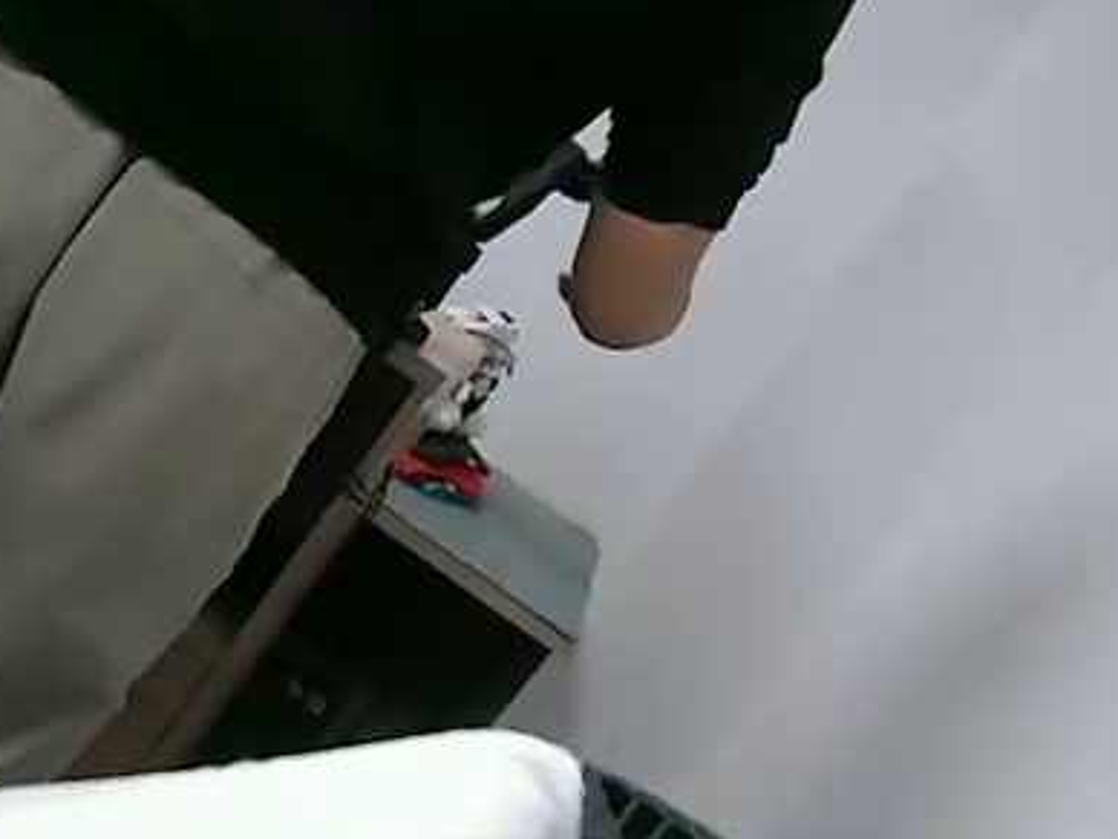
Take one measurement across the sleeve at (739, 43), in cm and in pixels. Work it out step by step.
Actual size ~ 8.0 cm
Edges: (698, 16), (811, 92)
Size in pixels = sqrt((811 - 698)**2 + (92 - 16)**2) = 136 px
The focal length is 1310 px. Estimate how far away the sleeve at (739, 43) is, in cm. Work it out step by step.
Distance = focal length * actual size / size in pixels = 1310 * 8.0 / 136 = 77.1 cm
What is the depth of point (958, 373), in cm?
105.0
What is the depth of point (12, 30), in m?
0.68
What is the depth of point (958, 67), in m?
1.50
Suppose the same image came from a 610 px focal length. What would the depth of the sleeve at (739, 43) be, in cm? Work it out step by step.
Distance = focal length * actual size / size in pixels = 610 * 8.0 / 136 = 35.9 cm
